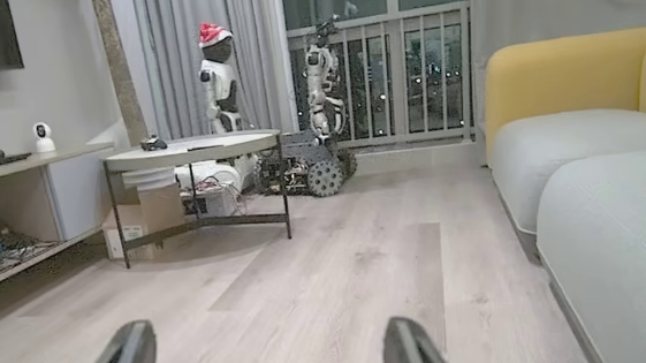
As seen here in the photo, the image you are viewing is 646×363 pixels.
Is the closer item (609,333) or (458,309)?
(609,333)

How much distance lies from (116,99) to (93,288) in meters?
1.531

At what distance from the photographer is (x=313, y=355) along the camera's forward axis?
4.651 feet

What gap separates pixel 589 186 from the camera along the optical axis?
1.379 meters

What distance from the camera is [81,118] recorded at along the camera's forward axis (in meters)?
3.044

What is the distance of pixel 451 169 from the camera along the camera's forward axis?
3.697 meters

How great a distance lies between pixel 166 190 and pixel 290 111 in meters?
1.606

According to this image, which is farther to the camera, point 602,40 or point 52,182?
point 602,40

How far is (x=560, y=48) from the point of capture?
111.87 inches

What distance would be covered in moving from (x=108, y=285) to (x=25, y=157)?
648 millimetres

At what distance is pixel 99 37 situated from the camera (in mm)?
3287

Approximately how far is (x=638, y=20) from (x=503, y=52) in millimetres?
937

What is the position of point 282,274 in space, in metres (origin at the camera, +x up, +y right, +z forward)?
(-0.342, -0.146, 2.064)

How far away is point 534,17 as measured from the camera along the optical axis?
361.8cm

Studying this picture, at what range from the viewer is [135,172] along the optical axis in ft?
8.320

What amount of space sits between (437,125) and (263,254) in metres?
2.146

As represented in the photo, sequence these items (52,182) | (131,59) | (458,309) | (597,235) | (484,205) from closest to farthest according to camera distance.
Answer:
(597,235) < (458,309) < (52,182) < (484,205) < (131,59)

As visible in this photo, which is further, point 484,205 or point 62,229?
point 484,205

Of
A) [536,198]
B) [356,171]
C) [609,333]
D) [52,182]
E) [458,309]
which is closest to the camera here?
[609,333]

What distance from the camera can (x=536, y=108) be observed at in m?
2.888

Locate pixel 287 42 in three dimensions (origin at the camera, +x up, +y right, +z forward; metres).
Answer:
(0.948, -0.255, 4.104)

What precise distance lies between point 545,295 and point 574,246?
15.77 inches

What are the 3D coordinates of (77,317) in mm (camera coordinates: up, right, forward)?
(-466, -840, 1871)
